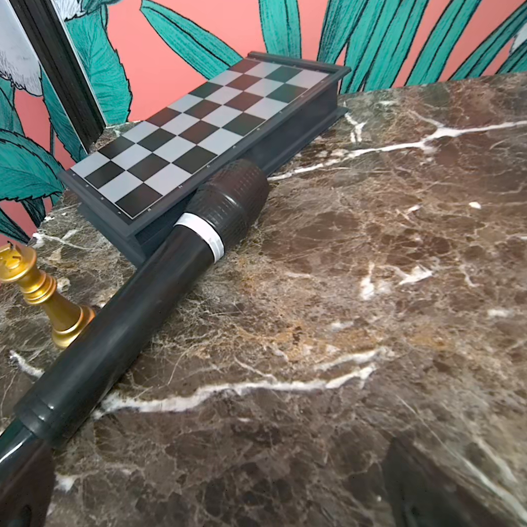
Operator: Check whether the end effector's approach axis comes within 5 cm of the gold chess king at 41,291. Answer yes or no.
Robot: no
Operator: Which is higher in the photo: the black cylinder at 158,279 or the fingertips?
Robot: the black cylinder at 158,279
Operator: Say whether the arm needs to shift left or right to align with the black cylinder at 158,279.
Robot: left
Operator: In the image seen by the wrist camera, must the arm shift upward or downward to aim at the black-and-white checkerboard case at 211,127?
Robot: up
